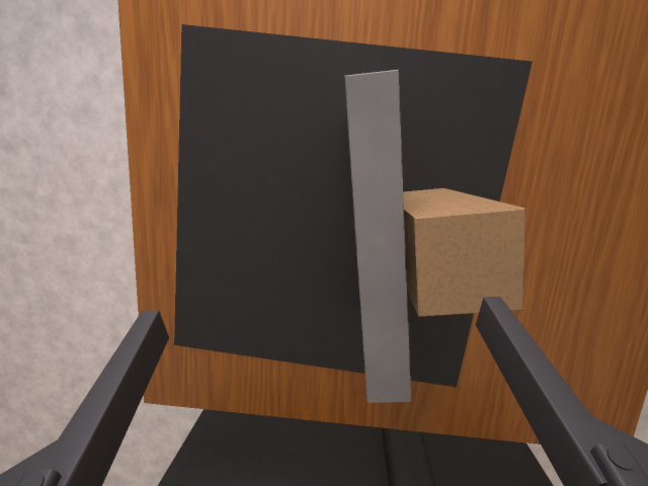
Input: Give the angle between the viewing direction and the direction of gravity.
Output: 13 degrees
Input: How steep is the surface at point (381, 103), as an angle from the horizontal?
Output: 0 degrees
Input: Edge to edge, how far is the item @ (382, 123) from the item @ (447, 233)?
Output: 0.005 metres
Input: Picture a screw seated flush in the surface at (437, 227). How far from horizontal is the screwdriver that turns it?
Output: 90 degrees
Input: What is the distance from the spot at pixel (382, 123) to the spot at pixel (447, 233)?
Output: 0.086 metres
